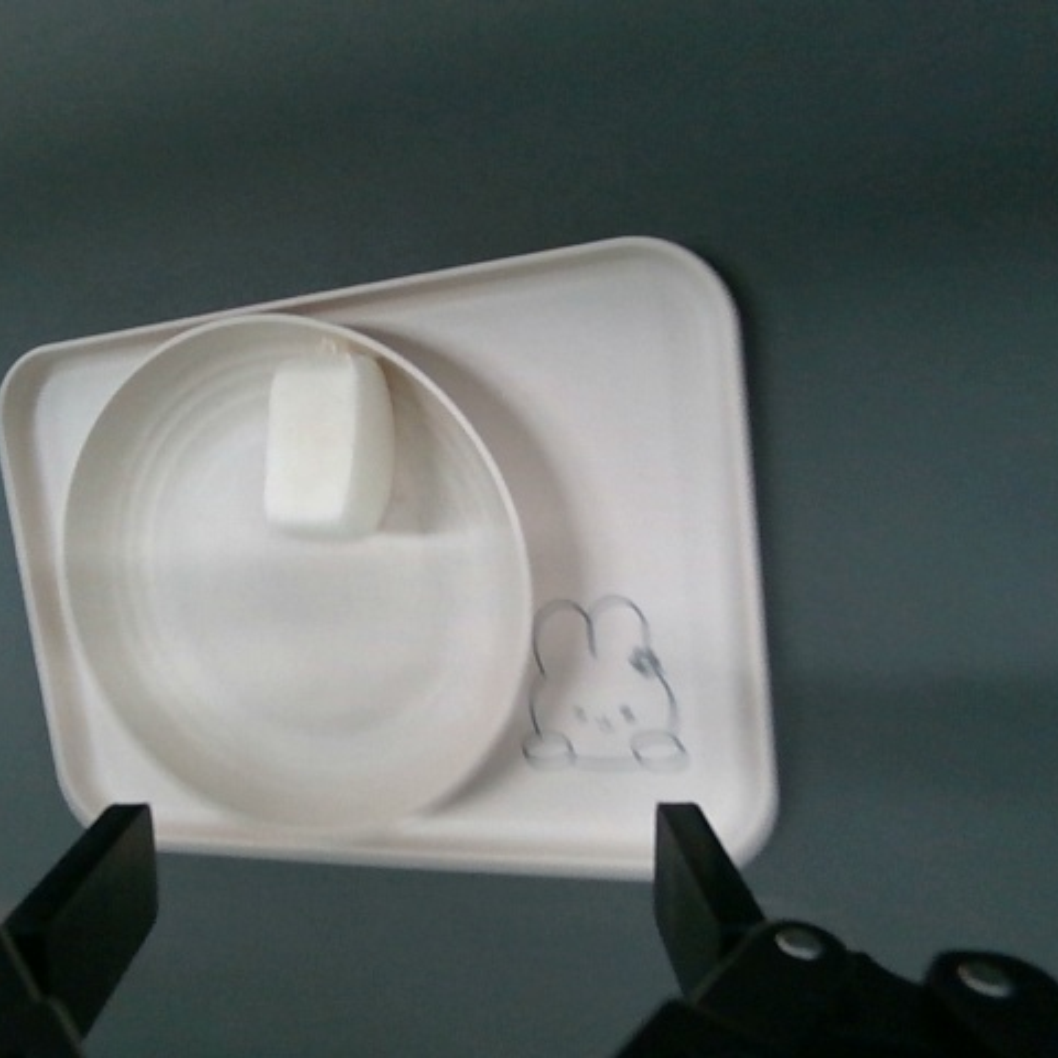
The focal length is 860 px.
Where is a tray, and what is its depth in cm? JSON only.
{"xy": [587, 358], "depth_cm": 29.0}
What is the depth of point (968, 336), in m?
0.260
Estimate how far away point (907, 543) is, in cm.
27.4
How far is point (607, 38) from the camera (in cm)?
27.8
